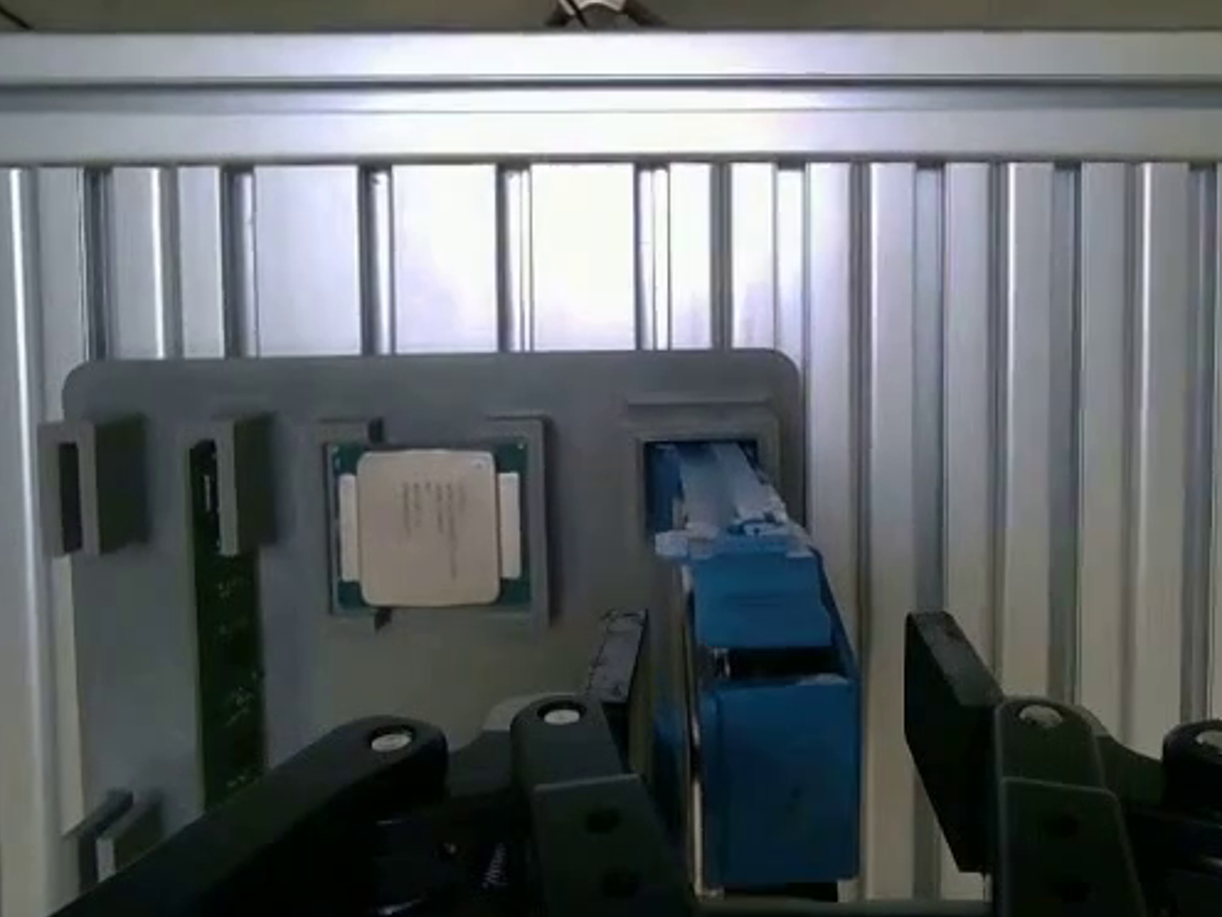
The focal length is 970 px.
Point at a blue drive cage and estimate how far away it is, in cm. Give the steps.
Location: (774, 676)
Edge pixels: (694, 670), (848, 647)
Size in the image = √((848 − 694)² + (670 − 647)²) = 156 px
Physical size ≈ 2.0 cm
Depth = focal length × physical size ÷ size in the image = 970 × 2.0 ÷ 156 = 12.4 cm
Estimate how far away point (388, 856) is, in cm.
9.0
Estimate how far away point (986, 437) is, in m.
0.28
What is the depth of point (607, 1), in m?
0.72
